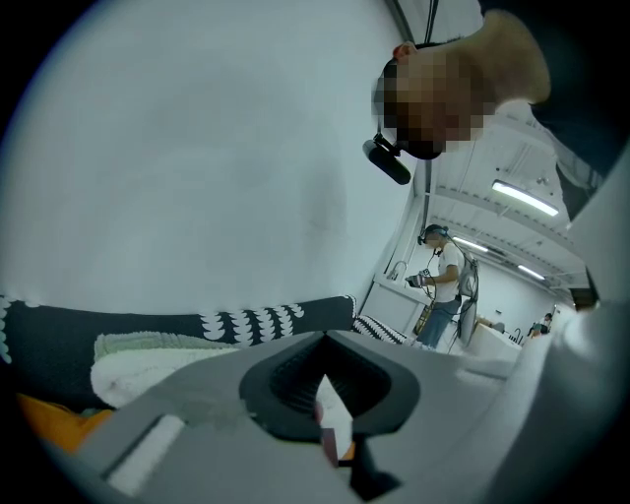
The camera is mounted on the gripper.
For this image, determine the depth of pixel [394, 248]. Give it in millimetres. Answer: 2702
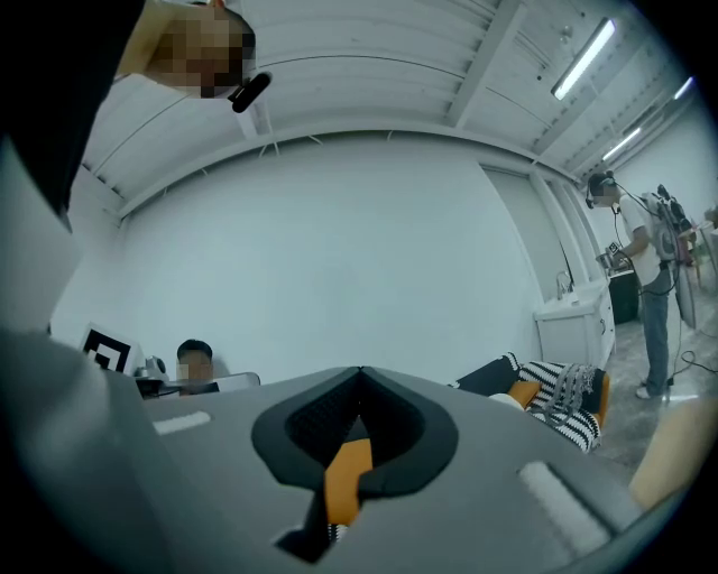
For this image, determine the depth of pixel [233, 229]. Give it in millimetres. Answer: 997
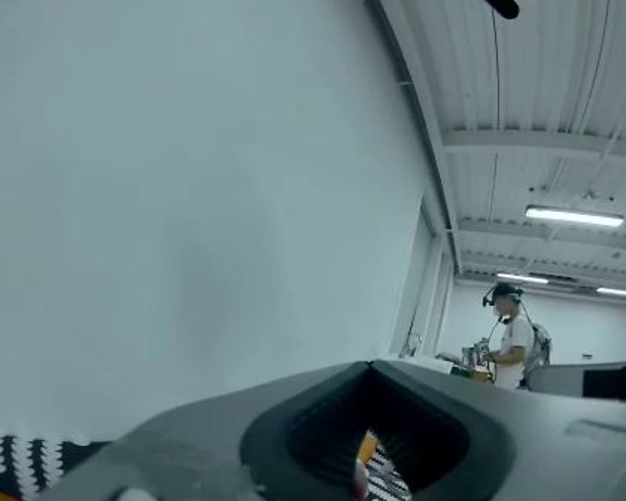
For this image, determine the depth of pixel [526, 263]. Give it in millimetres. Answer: 3259
